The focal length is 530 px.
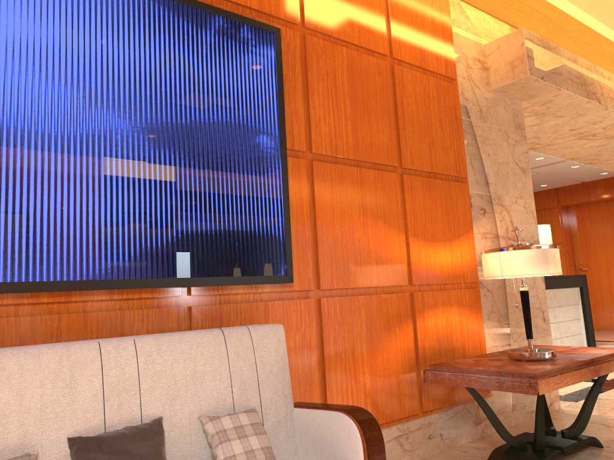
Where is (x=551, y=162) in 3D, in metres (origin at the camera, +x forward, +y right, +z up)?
(8.42, 3.88, 0.74)

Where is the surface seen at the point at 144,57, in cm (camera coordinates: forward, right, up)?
(249, -76, 71)

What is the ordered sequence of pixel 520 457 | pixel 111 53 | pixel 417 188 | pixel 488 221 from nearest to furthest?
pixel 111 53 → pixel 520 457 → pixel 417 188 → pixel 488 221

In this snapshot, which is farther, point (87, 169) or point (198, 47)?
point (198, 47)

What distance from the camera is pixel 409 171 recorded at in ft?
12.1

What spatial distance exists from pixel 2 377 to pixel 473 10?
4455 millimetres

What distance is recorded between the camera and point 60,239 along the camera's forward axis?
2131mm

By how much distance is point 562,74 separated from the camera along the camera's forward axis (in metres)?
4.75

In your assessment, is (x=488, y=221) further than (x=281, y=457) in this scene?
Yes

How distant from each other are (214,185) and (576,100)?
13.0 feet

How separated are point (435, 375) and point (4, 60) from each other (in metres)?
2.71

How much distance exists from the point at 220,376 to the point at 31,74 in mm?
1458

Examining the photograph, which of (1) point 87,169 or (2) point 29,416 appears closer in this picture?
(2) point 29,416

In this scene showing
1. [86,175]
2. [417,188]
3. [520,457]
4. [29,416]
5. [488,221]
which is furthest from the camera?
[488,221]

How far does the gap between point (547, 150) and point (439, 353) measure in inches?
169

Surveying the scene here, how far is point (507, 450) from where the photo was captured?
313 cm

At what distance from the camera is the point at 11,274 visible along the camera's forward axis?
6.57 feet

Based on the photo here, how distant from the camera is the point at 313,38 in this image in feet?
10.8

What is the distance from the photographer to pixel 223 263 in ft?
8.46

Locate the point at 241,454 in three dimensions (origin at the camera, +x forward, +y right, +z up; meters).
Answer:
(1.99, -0.24, -0.92)

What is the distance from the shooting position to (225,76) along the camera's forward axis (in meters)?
2.76

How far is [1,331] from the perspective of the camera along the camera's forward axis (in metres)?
2.00

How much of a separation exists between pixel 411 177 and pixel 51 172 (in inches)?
91.5
